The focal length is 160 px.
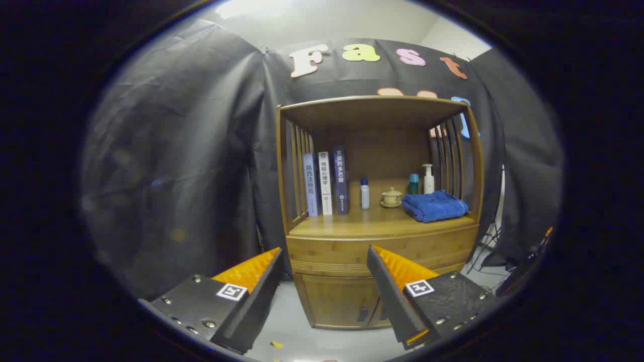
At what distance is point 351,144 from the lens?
0.70 metres

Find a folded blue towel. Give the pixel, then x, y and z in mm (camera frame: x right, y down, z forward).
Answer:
[434,205], at (310, 58, 392)

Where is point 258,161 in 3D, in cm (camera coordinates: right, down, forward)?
(-33.6, -15.0, 77.6)

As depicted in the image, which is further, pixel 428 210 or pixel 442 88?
pixel 442 88

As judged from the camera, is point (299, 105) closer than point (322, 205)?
Yes

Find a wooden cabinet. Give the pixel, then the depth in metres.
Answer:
[347,296], 0.400 metres

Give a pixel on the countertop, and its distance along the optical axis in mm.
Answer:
(352, 223), 470 mm

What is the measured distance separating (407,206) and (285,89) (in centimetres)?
90.4

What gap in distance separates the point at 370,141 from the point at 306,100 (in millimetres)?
411

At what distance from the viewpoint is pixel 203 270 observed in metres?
0.42

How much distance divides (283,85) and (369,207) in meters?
0.88

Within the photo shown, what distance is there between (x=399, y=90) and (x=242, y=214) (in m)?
1.04

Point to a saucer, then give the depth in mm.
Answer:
[391,205], 592 mm

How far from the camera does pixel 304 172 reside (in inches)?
23.06

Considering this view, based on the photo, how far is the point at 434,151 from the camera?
0.59m

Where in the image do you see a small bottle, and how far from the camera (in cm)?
(365, 193), 63.0 cm

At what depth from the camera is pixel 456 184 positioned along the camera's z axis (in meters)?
0.44

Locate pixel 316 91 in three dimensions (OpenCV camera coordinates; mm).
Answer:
(-48, -571, 721)

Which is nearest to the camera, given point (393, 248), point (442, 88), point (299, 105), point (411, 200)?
point (393, 248)

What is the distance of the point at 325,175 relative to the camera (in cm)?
58.2

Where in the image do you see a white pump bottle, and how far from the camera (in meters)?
[428, 178], 0.572 meters

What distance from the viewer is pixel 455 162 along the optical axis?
0.44m

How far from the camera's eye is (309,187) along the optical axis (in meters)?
0.58
